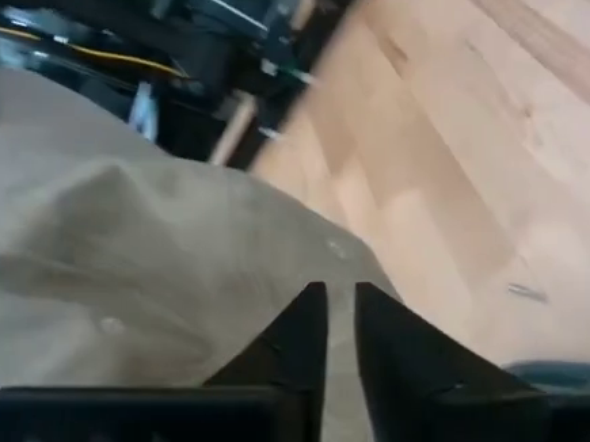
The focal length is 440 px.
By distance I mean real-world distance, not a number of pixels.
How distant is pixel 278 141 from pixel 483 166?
411mm

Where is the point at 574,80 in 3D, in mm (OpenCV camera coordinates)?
(203, -102, 318)

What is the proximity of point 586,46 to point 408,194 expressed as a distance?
0.18m

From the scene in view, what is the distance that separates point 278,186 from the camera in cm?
68.2

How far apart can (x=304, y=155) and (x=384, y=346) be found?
0.57m

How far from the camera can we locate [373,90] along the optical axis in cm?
53.3

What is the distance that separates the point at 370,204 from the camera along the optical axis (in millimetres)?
480

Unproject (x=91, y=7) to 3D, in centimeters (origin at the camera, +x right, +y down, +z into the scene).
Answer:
(-25.0, -26.3, 54.3)

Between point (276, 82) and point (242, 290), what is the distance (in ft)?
1.88

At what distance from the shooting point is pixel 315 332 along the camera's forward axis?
3.12 inches

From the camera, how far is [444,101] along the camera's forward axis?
1.397 ft

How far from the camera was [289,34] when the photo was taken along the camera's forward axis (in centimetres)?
71.9

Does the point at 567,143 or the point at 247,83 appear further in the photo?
the point at 247,83

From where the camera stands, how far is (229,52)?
63.2cm

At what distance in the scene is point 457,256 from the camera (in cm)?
36.3

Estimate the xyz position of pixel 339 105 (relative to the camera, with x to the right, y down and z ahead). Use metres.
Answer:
(0.060, -0.154, 0.588)

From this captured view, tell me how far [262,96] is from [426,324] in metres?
0.68

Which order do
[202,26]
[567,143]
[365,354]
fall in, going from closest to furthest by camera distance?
[365,354] → [567,143] → [202,26]

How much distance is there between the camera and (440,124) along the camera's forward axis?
42.1cm

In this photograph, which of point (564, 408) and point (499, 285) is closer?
point (564, 408)

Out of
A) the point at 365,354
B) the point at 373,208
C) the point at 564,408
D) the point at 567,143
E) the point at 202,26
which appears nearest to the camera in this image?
the point at 564,408

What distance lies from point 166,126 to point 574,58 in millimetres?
2446

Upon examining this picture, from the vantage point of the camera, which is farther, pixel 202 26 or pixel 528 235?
pixel 202 26
